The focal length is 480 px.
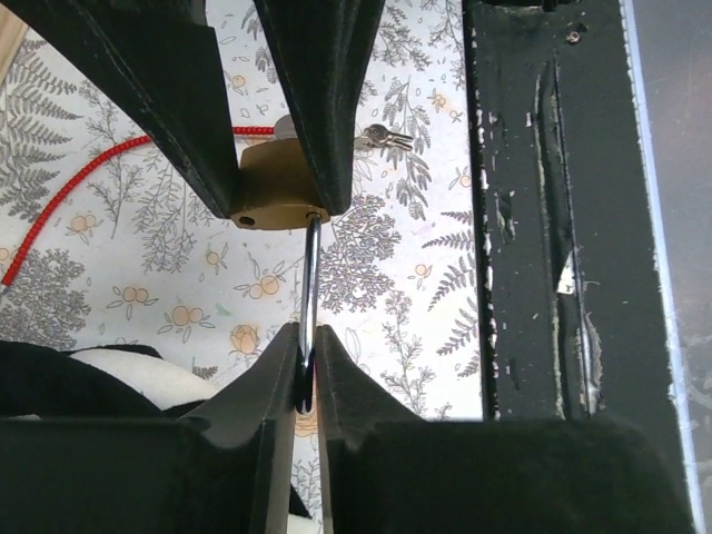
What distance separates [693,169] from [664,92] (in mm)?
62

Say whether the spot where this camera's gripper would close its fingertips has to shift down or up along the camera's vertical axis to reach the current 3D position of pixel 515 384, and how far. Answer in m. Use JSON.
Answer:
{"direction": "down", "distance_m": 0.056}

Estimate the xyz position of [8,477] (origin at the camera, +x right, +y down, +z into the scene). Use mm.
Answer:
(-23, 14, 30)

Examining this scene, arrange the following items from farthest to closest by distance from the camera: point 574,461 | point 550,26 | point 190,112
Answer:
point 550,26 > point 190,112 > point 574,461

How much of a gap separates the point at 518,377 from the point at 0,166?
377 mm

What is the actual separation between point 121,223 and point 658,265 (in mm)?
368

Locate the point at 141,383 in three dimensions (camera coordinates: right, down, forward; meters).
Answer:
(-0.117, 0.063, 0.250)

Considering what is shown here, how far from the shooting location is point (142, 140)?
317mm

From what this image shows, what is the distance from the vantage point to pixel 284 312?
1.019ft

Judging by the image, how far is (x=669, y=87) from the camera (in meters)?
0.379

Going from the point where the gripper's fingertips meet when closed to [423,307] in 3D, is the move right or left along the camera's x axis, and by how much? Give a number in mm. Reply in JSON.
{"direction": "right", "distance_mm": 59}

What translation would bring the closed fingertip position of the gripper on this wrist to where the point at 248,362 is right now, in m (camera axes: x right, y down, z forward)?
(-0.054, 0.041, 0.153)

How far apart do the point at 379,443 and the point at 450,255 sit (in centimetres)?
30.6

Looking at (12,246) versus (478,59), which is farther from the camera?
(478,59)

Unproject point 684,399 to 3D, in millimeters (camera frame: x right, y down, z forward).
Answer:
(215, 87, 330)

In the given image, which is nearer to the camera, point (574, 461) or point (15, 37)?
point (574, 461)

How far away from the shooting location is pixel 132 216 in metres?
0.310

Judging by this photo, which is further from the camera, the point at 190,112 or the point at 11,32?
the point at 11,32

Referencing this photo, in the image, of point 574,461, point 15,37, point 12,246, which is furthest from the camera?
point 15,37

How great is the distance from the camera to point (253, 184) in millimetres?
141

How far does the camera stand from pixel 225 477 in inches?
1.78

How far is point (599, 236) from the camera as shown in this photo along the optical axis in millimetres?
346

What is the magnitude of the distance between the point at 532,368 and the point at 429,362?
0.068 m

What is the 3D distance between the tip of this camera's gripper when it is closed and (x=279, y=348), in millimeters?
31

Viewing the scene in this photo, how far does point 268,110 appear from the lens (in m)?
0.338

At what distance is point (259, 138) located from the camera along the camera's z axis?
33.2 cm

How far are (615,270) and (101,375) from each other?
33.0 centimetres
